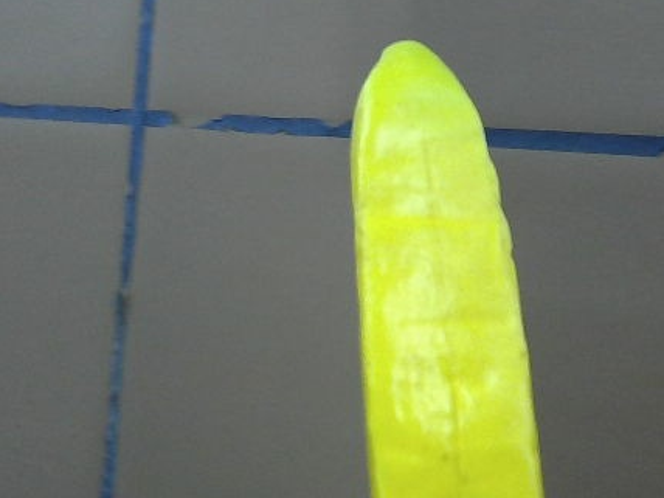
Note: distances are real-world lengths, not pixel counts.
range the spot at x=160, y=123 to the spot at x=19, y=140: 11.6 cm
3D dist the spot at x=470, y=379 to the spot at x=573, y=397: 25.6 cm
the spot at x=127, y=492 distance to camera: 46.8 cm
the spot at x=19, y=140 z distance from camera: 50.8 cm
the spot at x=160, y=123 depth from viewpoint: 45.9 cm
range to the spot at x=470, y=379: 12.1 cm
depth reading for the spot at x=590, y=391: 34.8 cm
